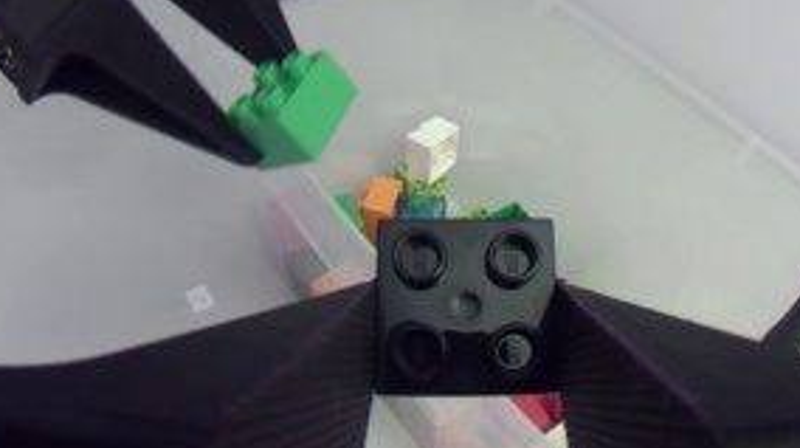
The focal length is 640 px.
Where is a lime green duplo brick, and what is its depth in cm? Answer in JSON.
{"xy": [291, 108], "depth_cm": 18.8}
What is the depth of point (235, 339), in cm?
6.5
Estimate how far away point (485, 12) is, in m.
0.376
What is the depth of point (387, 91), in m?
0.396
